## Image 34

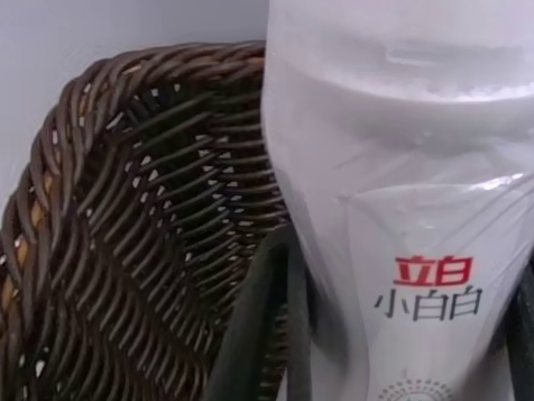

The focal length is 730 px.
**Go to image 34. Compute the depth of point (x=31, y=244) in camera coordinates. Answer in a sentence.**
I'd say 190 millimetres.

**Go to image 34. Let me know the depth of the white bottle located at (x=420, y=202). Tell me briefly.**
Somewhere near 124 millimetres.

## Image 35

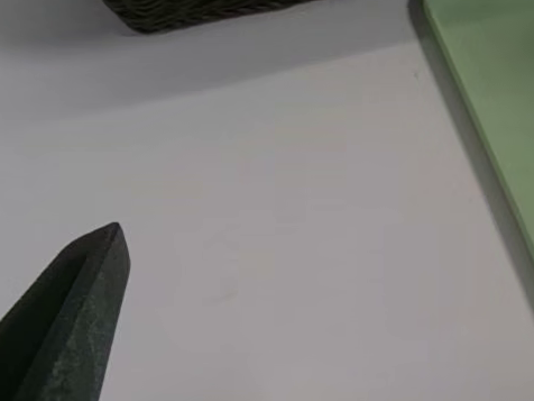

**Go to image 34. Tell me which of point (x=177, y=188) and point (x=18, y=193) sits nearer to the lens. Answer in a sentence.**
I'd say point (x=18, y=193).

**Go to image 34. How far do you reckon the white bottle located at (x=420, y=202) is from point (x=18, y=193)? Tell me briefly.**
About 122 millimetres apart.

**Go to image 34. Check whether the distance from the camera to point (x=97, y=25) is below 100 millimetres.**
no

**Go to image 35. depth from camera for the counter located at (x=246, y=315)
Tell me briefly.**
About 343 millimetres from the camera.

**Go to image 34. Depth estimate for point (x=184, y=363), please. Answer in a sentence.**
It's roughly 253 millimetres from the lens.

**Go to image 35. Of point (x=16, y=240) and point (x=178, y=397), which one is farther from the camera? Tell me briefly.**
point (x=16, y=240)

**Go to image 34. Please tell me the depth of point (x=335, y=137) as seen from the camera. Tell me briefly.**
Depth: 124 millimetres.

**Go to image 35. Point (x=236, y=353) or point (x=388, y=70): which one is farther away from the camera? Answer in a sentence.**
Point (x=388, y=70) is the farther one.

